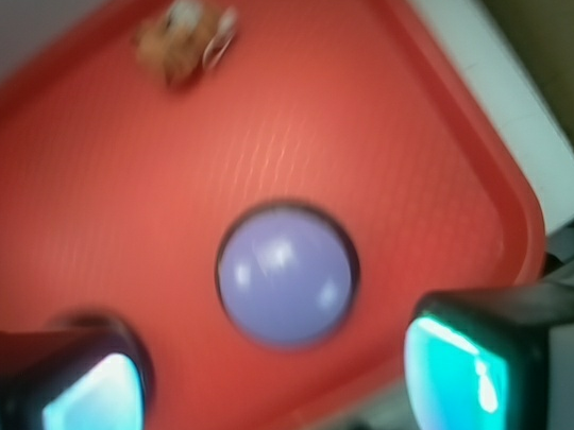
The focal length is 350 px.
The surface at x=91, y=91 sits 0.236m from the camera.
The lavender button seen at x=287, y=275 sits 0.194m from the camera.
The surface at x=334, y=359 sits 0.216m from the camera.
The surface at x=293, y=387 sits 0.216m from the camera.
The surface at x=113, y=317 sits 0.227m from the camera.
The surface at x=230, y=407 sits 0.218m from the camera.
